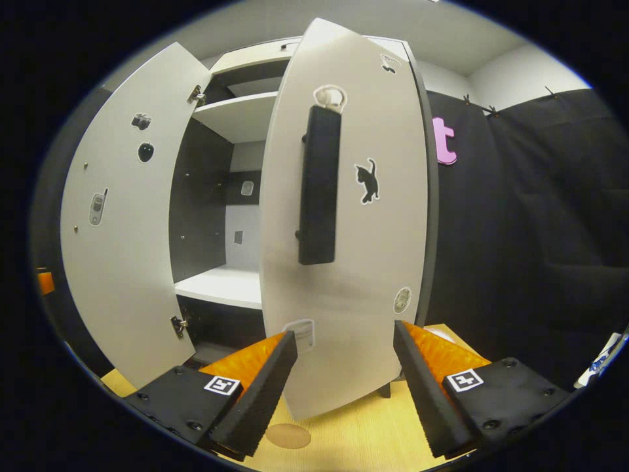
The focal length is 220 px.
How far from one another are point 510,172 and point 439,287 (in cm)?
82.1

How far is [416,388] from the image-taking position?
0.07 m

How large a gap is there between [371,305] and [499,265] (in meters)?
1.00

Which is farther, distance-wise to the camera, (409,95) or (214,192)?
(214,192)

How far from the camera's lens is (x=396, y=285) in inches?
11.14

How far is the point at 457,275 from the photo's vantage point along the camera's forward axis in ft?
2.59

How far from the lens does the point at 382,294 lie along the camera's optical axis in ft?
0.89

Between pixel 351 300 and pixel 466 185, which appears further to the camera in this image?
pixel 466 185

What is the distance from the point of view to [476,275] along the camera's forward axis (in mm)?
781

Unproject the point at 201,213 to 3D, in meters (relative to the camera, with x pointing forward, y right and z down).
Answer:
(0.520, -0.314, -0.071)

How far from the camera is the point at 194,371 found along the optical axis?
70mm

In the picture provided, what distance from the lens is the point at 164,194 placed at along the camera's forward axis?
1.125 feet

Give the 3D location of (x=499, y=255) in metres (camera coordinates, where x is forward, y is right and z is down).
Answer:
(0.763, 0.937, 0.107)

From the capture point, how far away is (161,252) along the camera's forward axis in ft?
1.12

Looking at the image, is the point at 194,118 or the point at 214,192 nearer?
the point at 194,118

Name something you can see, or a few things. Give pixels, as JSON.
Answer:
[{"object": "cabinet doors", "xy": [346, 216]}, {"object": "handle", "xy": [318, 186]}]

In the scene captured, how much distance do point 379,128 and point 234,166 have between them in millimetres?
553

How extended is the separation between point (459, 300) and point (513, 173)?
83.3cm
